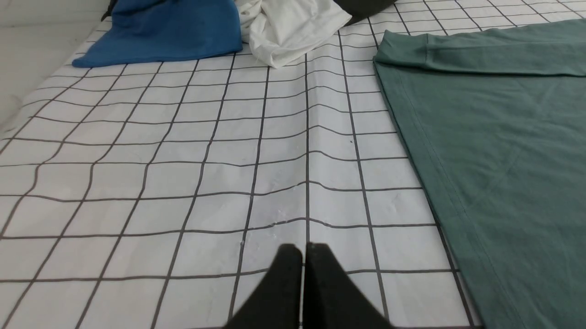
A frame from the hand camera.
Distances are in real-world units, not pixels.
Query: What distance separates the spot at pixel (x=296, y=172) from the spot at pixel (x=535, y=275)?
Result: 18.0 cm.
Query: How far away from the viewer does the spot at pixel (x=365, y=172) sit?
Result: 34.3 cm.
Query: Which is the more faraway one, the spot at pixel (x=172, y=74) or the spot at pixel (x=27, y=154)?
Result: The spot at pixel (x=172, y=74).
Query: Give me the difference in range between the spot at pixel (x=296, y=172) and the spot at pixel (x=535, y=275), the first being farther.
Result: 8.4 cm.
Query: Could you tell me how far apart the spot at pixel (x=365, y=172) and the spot at pixel (x=27, y=154) really are?
Result: 30.7 cm.
